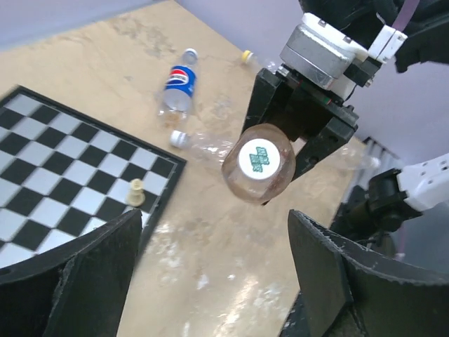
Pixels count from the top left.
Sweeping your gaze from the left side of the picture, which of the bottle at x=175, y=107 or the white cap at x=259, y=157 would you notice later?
the white cap
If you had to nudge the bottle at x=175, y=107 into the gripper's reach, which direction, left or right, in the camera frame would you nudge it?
right
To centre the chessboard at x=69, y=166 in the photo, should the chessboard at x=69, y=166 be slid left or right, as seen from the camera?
right
